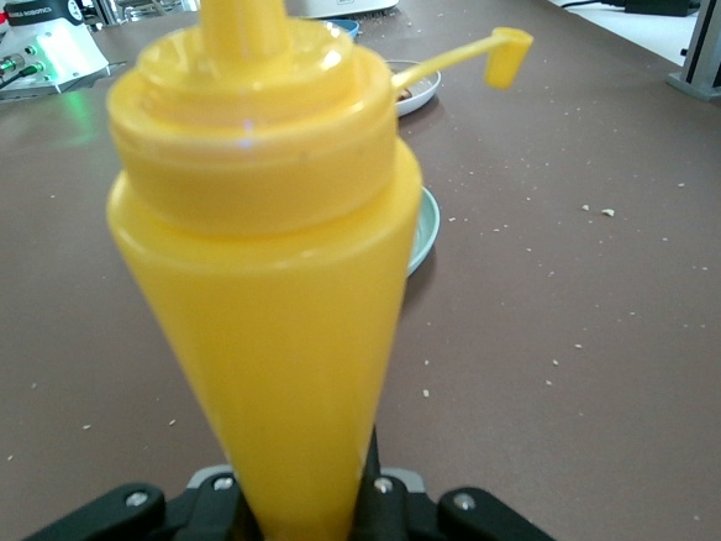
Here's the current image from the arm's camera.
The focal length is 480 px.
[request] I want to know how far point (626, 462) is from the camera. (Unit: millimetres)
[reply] About 226 millimetres from the camera.
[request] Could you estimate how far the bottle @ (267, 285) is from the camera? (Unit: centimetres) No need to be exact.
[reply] Around 6 centimetres.
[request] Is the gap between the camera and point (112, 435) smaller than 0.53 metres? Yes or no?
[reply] Yes.
